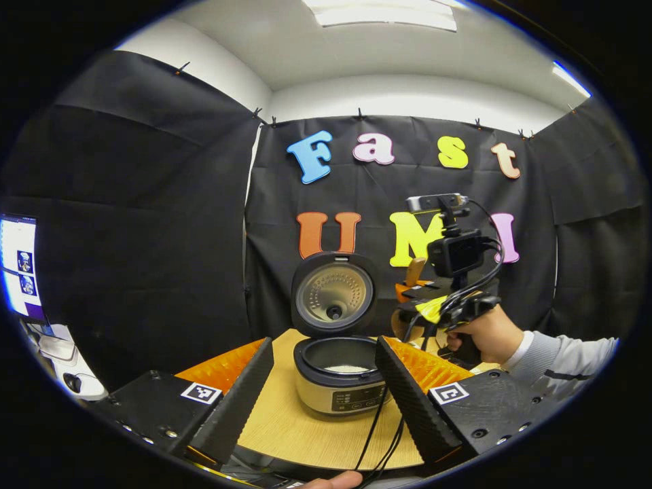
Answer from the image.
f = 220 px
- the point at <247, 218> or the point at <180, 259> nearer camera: The point at <180, 259>.
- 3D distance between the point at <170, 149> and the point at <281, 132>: 70.4cm.
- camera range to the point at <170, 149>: 64.1cm.
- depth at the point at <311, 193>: 107.4cm.
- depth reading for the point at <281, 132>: 114.4cm.
